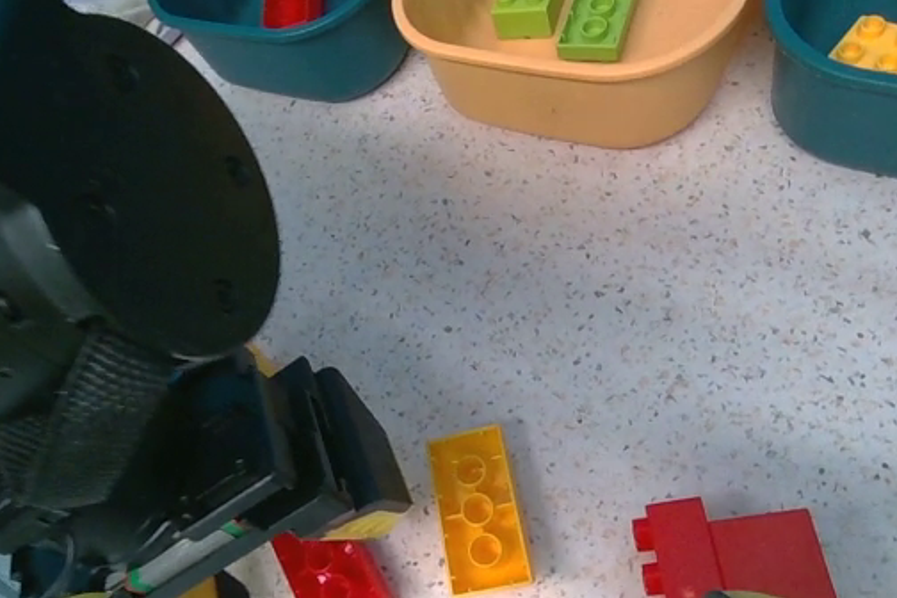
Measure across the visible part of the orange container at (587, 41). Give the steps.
Physical size ≈ 14.3 cm
Edge pixels: (410, 41), (737, 41)
Size in the image = 737 − 410 = 327 px
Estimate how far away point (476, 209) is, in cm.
35.5
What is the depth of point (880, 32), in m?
0.30
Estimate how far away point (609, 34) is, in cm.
35.7
